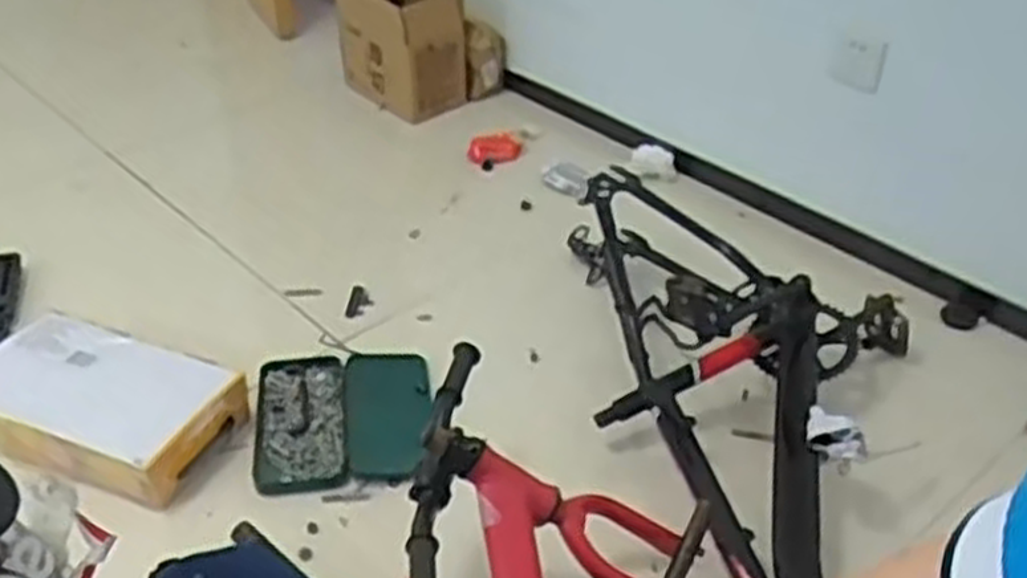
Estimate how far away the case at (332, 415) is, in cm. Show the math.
Endpoints: (256, 419), (429, 419)
Actual span ≈ 24.5 cm
Span in the image = 429 - 256 = 173 px
Focal length ≈ 1040 px
Depth = focal length × actual span / span in the image = 1040 × 24.5 / 173 = 147.3 cm
